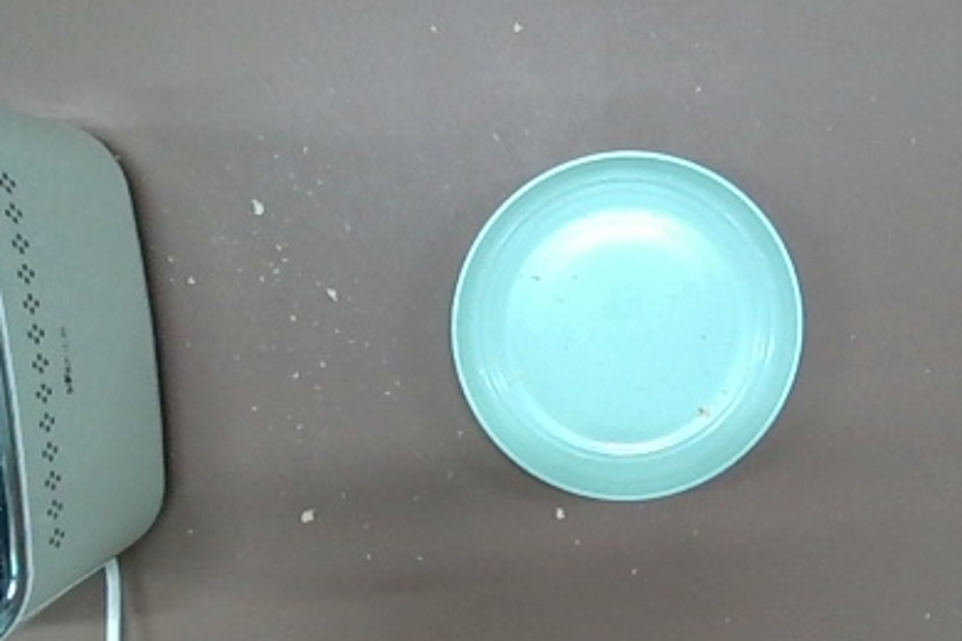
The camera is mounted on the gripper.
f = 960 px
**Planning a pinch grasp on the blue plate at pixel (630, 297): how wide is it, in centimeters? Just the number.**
19.7

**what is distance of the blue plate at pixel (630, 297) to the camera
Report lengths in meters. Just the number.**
0.556

